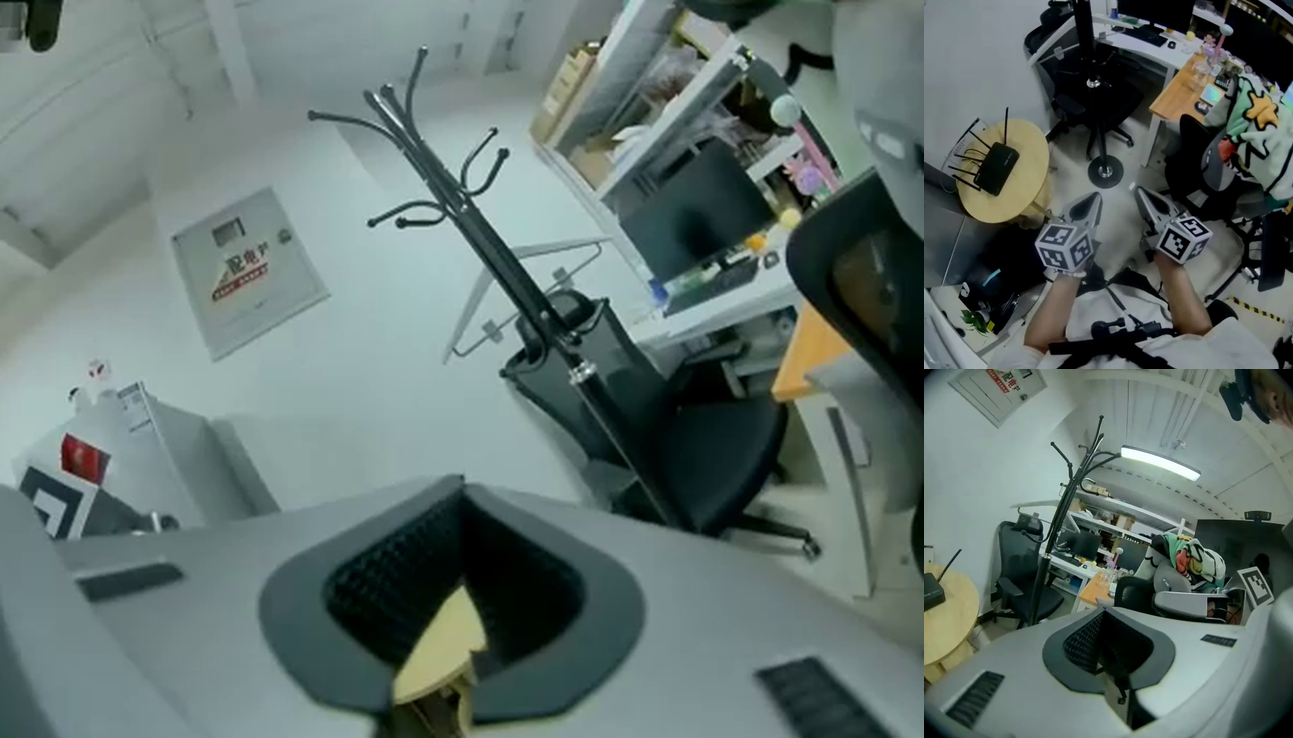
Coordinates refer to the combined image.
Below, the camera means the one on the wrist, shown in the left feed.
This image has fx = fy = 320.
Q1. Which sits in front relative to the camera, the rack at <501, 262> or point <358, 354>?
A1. The rack at <501, 262>

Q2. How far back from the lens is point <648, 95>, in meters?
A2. Around 1.382 meters

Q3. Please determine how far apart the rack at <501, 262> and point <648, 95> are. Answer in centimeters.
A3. Around 203.9 centimeters

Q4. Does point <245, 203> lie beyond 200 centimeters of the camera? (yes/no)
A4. No

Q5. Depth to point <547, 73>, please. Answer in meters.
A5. Around 1.779 meters

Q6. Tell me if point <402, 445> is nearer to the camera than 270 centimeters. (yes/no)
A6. Yes

